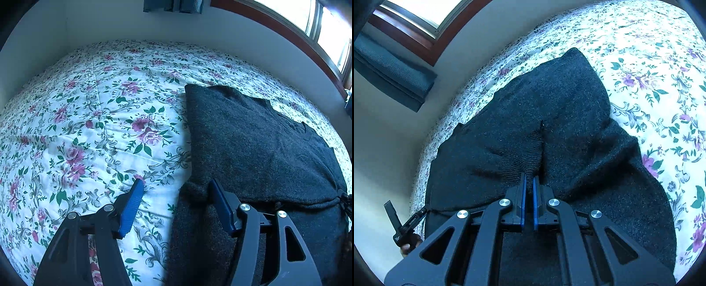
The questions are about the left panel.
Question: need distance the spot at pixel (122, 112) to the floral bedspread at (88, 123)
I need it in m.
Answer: Best guess: 0.050 m.

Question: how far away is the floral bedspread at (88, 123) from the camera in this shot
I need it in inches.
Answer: Close to 5.8 in.

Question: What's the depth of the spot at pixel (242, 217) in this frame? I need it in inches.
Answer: It's 2.6 in away.

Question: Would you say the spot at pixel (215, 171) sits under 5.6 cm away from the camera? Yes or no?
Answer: no

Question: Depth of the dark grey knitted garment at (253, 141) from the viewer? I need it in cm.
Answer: The camera is 15.0 cm from the dark grey knitted garment at (253, 141).

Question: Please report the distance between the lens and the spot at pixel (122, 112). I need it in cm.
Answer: 16.8 cm, roughly.

